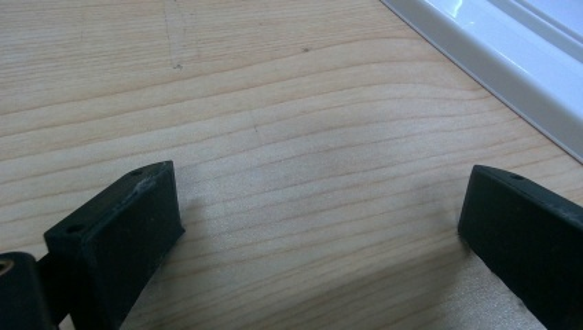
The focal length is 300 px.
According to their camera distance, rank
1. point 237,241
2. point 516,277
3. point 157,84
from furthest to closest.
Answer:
point 157,84 > point 237,241 > point 516,277

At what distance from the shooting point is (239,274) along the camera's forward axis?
0.297ft

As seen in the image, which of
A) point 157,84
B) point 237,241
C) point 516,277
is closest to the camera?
point 516,277

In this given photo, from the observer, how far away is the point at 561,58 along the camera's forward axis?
120mm

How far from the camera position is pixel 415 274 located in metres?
0.091

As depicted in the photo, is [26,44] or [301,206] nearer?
[301,206]

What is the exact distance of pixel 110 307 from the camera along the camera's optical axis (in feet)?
0.201

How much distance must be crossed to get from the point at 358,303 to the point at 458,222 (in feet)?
0.140

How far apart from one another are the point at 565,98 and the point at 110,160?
166 millimetres

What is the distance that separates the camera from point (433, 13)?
0.129m

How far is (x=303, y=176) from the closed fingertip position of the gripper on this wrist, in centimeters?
1.1

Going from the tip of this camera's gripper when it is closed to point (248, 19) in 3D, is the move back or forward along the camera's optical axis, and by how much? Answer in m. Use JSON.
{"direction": "forward", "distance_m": 0.024}

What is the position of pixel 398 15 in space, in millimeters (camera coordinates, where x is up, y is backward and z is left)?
(71, -140, -50)

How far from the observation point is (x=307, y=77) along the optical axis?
0.123 metres

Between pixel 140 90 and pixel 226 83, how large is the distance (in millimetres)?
34

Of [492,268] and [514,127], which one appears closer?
[492,268]

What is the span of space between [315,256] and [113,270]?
0.055 metres

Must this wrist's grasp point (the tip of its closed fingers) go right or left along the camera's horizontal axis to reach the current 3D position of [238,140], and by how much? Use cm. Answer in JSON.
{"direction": "left", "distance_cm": 2.9}

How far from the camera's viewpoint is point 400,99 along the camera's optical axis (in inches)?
4.69

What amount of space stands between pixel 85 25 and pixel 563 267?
187mm

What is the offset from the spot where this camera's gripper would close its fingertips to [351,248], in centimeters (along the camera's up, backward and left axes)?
(-1.9, 1.9, -0.9)

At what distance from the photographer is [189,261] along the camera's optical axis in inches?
3.61

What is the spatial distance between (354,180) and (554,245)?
0.180 feet

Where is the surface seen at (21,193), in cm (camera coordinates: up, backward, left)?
(-0.9, -10.1, 9.2)

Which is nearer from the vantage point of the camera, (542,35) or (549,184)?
(549,184)

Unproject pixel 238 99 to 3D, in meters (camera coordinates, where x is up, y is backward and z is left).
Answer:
(0.026, -0.118, 0.021)

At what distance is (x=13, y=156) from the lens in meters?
0.106
